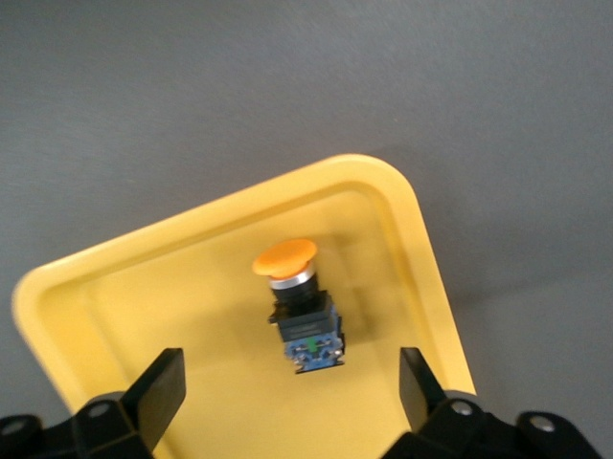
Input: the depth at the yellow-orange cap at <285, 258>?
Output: 21.7 cm from the camera.
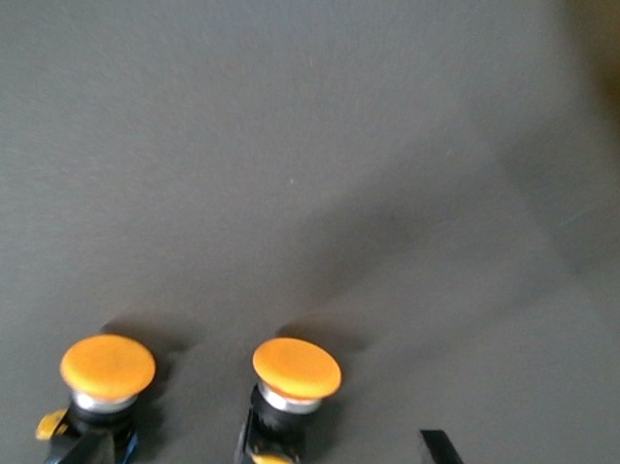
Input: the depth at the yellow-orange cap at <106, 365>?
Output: 22.2 cm from the camera.
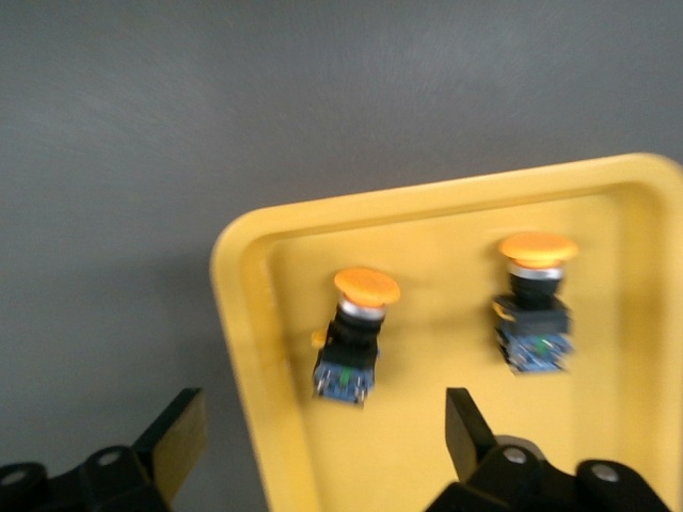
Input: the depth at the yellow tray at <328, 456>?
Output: 29.3 cm from the camera.
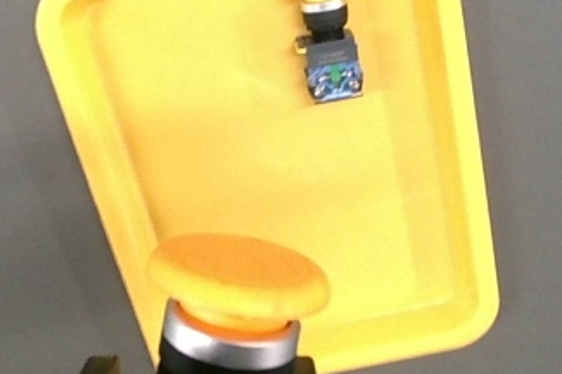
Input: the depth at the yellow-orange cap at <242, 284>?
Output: 13.1 cm from the camera.
